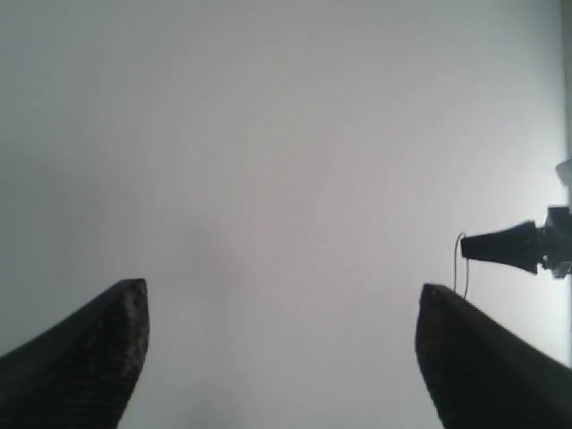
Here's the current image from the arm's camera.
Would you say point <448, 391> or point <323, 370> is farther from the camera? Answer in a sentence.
Between point <448, 391> and point <323, 370>, the greater distance from the camera belongs to point <323, 370>.
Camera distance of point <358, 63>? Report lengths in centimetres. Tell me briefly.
Looking through the camera, point <358, 63> is about 64.9 cm away.
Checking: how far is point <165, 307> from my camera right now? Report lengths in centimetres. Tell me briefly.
Point <165, 307> is at a depth of 53.1 cm.
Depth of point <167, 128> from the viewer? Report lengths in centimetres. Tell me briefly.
The depth at point <167, 128> is 54.5 cm.
